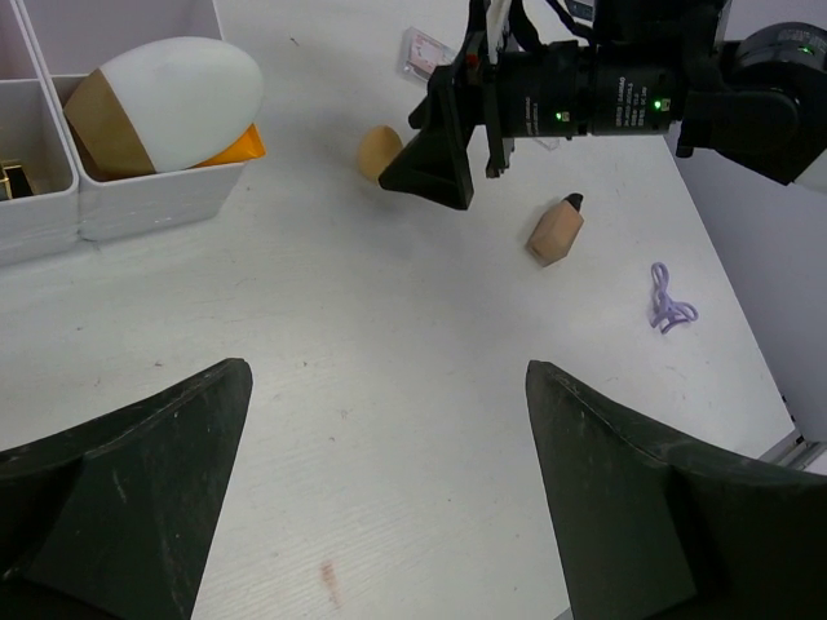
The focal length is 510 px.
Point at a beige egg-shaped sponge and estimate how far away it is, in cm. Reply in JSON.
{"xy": [380, 147], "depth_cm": 41.8}
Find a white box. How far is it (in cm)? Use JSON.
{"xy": [79, 35], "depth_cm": 28.3}
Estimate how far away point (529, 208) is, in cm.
54.4
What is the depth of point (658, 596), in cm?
7.5
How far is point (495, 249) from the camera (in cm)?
49.7
